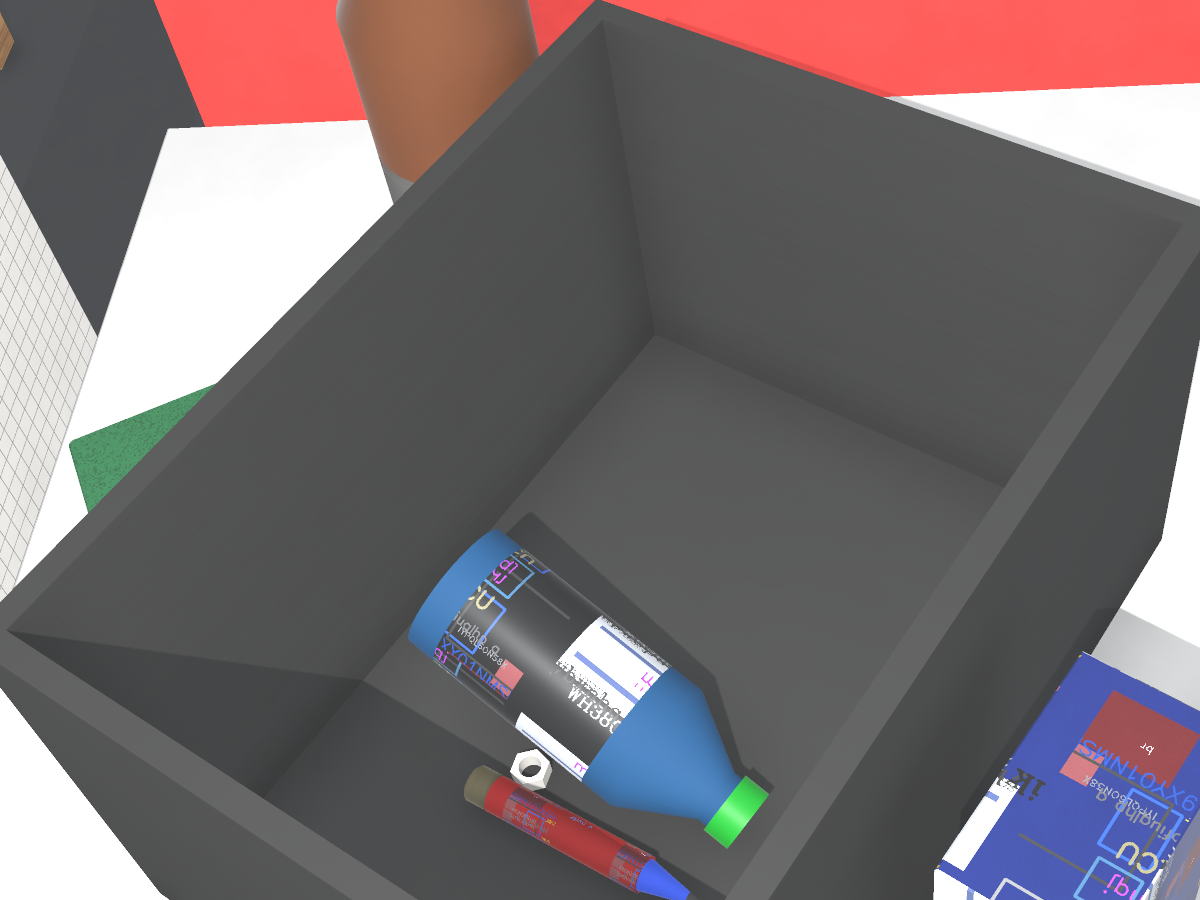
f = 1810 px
<question>What is the distance between the camera and the nut near column 528, row 761?</question>
<answer>~83.4 cm</answer>
<question>Tell me how far into the scene the point at column 966, row 140 sits, measured from the camera.</question>
<answer>~74.1 cm</answer>
<question>Please identify which of the marker near column 571, row 835 and the point at column 626, row 285 is nearest the camera.</question>
<answer>the marker near column 571, row 835</answer>
<question>From the camera, how far is the bottle near column 582, row 688?</question>
<answer>~77.4 cm</answer>
<question>quick q: the point at column 47, row 456 under 200 cm from the cam? Return a boolean.</question>
<answer>true</answer>
<question>From this vantage point, how far off is the point at column 387, row 624?</question>
<answer>~87.6 cm</answer>
<question>Report the depth value at the point at column 572, row 10.</question>
<answer>~114.4 cm</answer>
